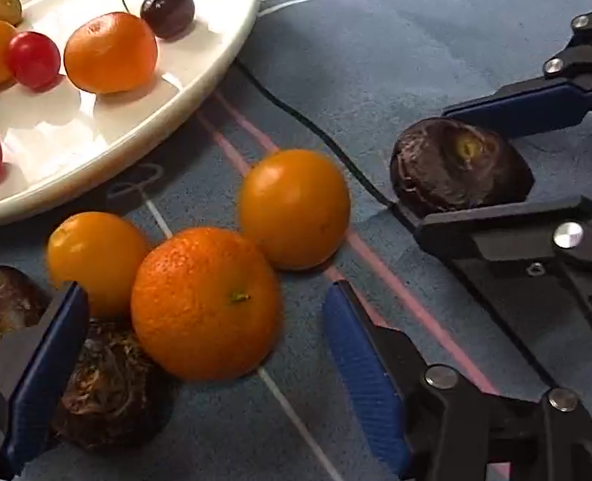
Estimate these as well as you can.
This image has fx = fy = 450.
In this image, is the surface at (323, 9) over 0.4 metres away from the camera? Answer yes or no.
No.
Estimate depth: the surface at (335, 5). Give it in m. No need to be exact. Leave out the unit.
0.23
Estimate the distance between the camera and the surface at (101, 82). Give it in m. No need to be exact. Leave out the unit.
0.17
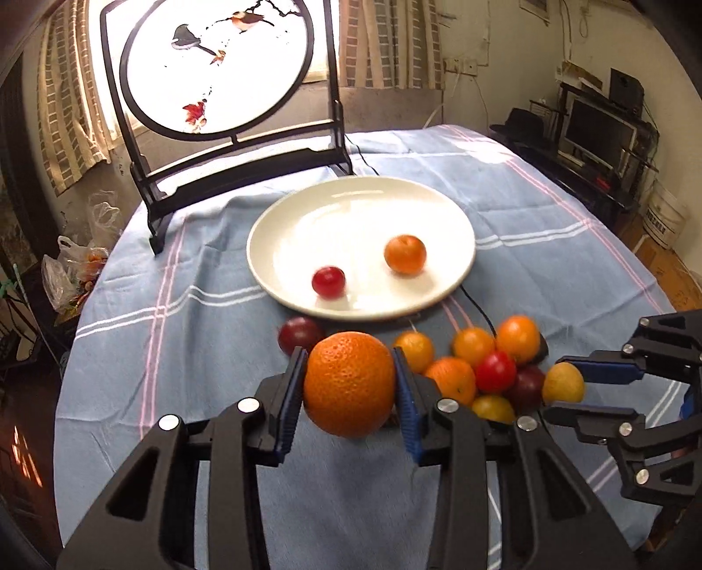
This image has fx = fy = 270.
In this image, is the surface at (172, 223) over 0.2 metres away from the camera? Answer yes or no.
Yes.
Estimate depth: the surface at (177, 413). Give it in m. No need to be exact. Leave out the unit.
0.18
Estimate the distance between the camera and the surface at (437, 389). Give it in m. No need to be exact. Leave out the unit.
0.09
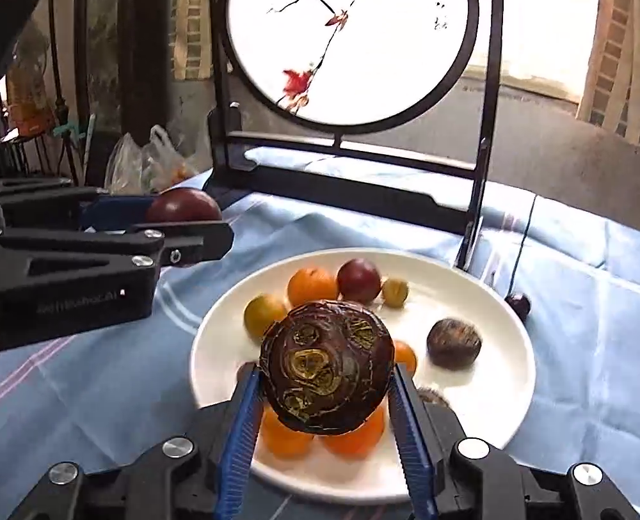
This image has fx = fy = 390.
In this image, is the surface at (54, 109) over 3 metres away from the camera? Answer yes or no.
No.
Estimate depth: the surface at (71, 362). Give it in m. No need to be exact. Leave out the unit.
0.28
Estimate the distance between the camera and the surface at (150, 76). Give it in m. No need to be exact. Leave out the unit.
1.36
